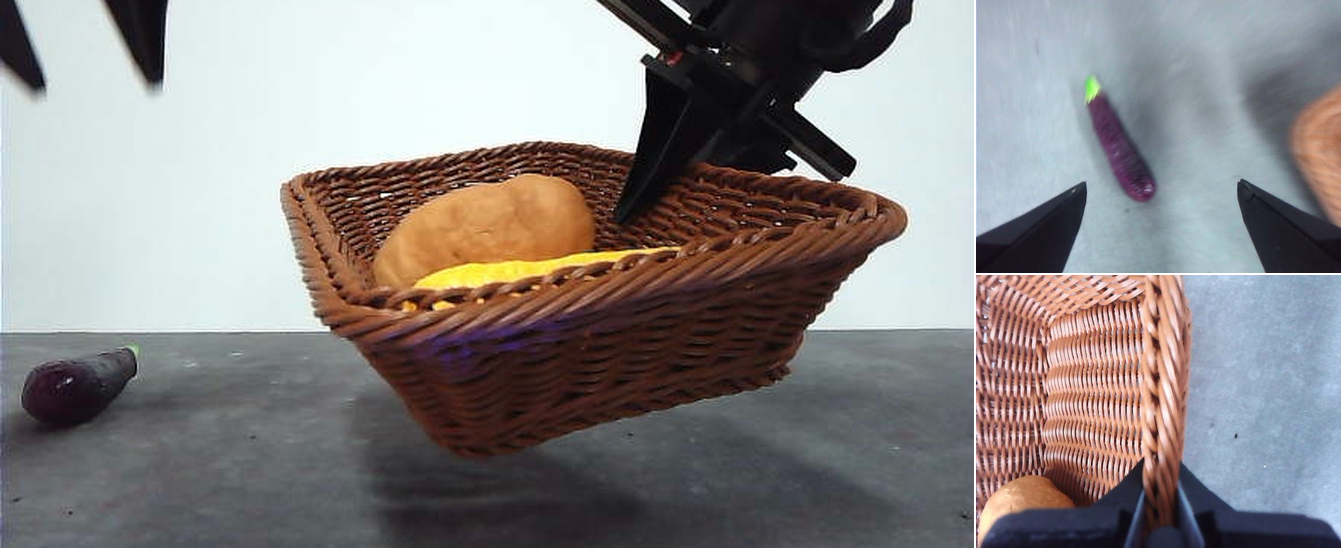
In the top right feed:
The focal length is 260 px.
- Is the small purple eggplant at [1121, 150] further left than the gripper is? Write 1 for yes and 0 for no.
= 1
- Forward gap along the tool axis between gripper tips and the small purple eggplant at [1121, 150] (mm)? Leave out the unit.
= 165
